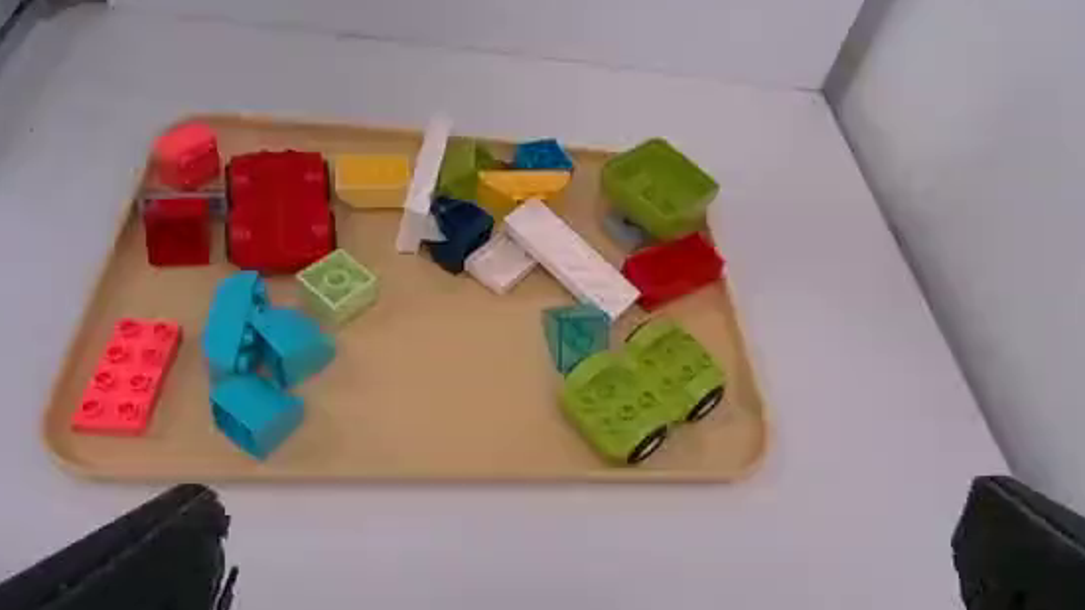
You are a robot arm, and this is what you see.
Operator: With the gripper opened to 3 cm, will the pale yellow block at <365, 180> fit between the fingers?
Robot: no
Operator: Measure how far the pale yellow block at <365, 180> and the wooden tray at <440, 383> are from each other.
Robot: about 15.0 cm
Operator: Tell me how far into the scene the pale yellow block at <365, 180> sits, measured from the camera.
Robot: about 50.5 cm
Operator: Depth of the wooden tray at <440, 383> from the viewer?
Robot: about 44.0 cm
